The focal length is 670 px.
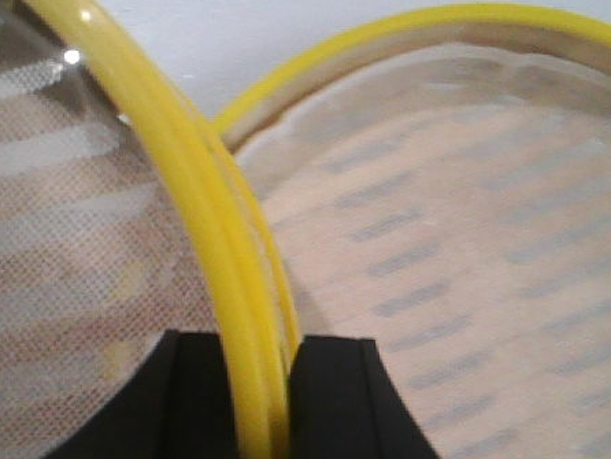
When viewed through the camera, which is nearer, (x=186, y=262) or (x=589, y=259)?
(x=186, y=262)

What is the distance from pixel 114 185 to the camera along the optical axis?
0.14 m

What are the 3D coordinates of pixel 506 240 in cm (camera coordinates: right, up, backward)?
(7.0, -0.4, -24.0)

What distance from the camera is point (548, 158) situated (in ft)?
0.80

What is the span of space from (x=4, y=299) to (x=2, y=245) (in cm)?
1.2

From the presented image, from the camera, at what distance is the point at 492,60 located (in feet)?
0.78

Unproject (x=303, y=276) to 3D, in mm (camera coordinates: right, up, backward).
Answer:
(-1, -16, -232)

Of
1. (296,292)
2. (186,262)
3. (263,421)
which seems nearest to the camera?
(263,421)

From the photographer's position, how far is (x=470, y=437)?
0.753 feet

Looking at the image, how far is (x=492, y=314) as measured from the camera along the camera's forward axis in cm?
23.6

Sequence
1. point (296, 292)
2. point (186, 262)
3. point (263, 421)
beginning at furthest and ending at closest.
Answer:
point (296, 292), point (186, 262), point (263, 421)

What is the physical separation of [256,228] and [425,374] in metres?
0.13

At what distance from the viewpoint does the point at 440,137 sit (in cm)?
24.2

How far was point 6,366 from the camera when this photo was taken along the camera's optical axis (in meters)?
0.14

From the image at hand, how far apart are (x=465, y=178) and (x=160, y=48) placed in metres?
0.13

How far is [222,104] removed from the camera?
0.27m

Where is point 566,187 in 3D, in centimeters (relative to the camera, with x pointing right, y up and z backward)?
(9.2, 1.5, -24.5)

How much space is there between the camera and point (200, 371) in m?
0.10

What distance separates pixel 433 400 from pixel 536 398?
1.44 inches

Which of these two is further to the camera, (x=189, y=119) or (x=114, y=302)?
(x=114, y=302)

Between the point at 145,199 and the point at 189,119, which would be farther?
the point at 145,199

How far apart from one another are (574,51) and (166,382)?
191mm

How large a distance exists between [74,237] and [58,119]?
0.03 meters
